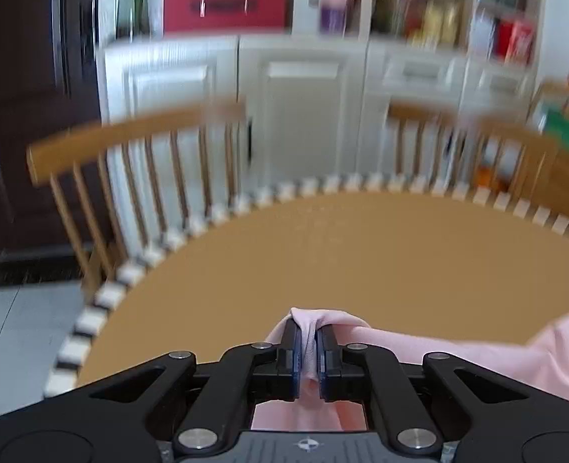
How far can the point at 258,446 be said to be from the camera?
5.8cm

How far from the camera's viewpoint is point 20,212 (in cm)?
163.2

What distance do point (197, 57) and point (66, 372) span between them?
3.243 ft

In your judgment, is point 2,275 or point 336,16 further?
point 2,275

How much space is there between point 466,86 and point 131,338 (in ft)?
4.586

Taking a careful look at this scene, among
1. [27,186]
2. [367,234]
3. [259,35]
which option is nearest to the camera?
[367,234]

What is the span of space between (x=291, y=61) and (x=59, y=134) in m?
1.155

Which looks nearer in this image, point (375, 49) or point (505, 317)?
point (505, 317)

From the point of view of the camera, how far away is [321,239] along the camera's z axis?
595 mm

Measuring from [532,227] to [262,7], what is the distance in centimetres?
98.3

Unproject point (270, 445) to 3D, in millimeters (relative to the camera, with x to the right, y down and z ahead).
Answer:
(-3, 37, 58)

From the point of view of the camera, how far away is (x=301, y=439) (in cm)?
6.0

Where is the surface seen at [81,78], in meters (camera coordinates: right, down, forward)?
(-0.908, -0.677, 1.393)

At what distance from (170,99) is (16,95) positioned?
981 millimetres

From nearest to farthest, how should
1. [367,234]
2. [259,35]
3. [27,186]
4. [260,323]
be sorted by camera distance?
[260,323], [367,234], [259,35], [27,186]

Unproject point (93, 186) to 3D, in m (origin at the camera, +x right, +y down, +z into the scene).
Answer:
(-0.865, -0.204, 1.533)

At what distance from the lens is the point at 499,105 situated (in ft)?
4.292

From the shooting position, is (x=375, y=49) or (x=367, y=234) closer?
(x=367, y=234)

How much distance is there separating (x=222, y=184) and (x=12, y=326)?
1.198 m

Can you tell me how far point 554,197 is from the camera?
911 mm

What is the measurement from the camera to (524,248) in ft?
1.961

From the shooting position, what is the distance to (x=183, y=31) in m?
1.024

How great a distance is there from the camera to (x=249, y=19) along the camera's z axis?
1.042m
